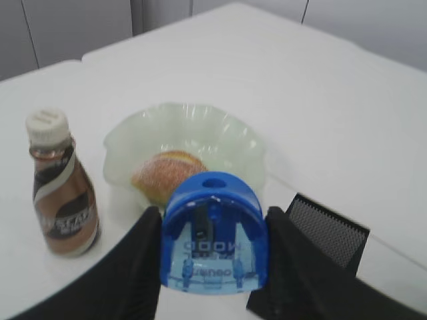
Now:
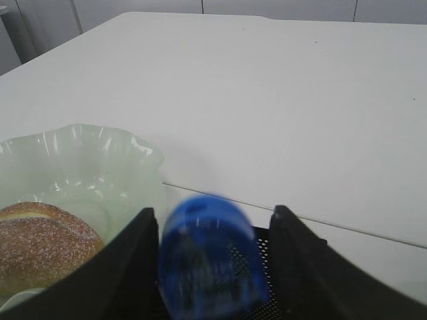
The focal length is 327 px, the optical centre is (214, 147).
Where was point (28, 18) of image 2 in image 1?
out of view
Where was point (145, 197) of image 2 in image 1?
[247, 171]
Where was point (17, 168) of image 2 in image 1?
[165, 123]
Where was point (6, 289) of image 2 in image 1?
[167, 197]
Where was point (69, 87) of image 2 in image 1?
[190, 65]
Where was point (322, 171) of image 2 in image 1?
[369, 194]
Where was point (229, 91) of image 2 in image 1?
[313, 108]
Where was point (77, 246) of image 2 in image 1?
hidden
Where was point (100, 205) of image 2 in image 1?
[211, 165]
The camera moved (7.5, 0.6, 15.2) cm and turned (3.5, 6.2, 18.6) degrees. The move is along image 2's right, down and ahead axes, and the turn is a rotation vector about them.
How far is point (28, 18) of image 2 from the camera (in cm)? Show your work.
Same point in image 1: out of view, so can't triangulate
Depth by eye: about 127.8 cm
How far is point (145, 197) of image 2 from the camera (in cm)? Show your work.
Same point in image 1: (247, 171)
Lens distortion: small
With the camera's turn undone = (247, 171) rotated by (-3.5, -6.2, -18.6) degrees = (221, 185)
Parallax in x = 221 - 145 = 76 px
Pixels from centre = 221 - 214 = 7 px
Depth = (focal length * move right - pixels from centre * move ahead) / parallax = (327 * 7.5 - 7 * 15.2) / 76 = (2452.5 - 106.4) / 76 = 2346.1 / 76 = 30.9 cm
